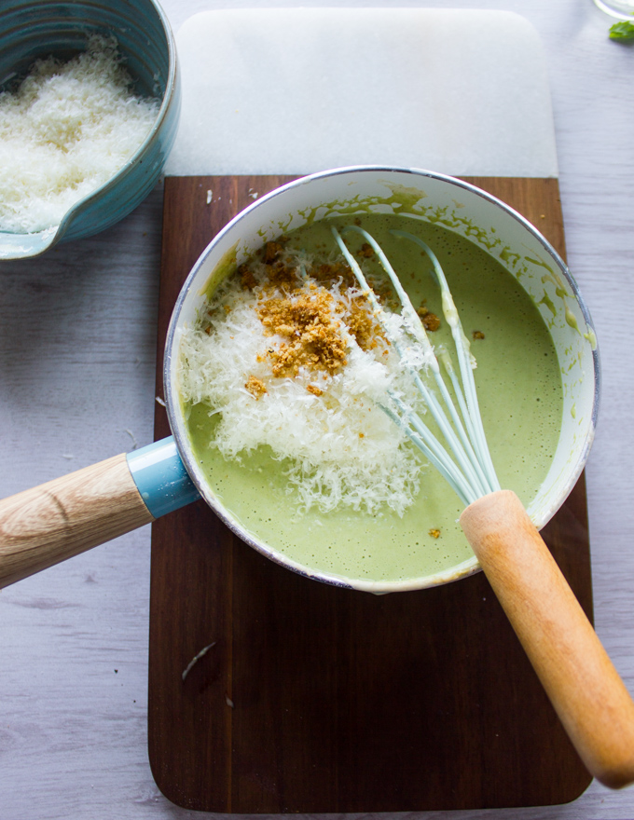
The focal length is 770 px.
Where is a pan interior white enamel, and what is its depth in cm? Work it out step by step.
Pixel: (488, 240)
Edges: (383, 587), (432, 177)
Size in pixels = sqrt((432 - 383)^2 + (587 - 177)^2) = 413 px
Actual size: about 18.1 cm
Distance = focal length * actual size / size in pixels = 770 * 18.1 / 413 = 33.7 cm
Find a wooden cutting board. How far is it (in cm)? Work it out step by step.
Pixel: (339, 647)
Edges: (181, 181), (400, 810)
Size in pixels = sqrt((400 - 181)^2 + (810 - 181)^2) = 666 px
Actual size: about 30.0 cm
Distance = focal length * actual size / size in pixels = 770 * 30.0 / 666 = 34.7 cm
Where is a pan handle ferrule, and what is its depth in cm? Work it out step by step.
Pixel: (161, 477)
Edges: (146, 446), (177, 509)
Size in pixels = sqrt((177 - 146)^2 + (509 - 446)^2) = 70 px
Actual size: about 2.7 cm
Distance = focal length * actual size / size in pixels = 770 * 2.7 / 70 = 29.7 cm
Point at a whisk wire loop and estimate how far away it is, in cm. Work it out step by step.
Pixel: (413, 427)
Edges: (354, 225), (477, 497)
Size in pixels = sqrt((477 - 354)^2 + (497 - 225)^2) = 299 px
Actual size: about 12.5 cm
Distance = focal length * actual size / size in pixels = 770 * 12.5 / 299 = 32.2 cm
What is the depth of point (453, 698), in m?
0.347
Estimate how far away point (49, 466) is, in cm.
37.3
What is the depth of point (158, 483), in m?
0.297
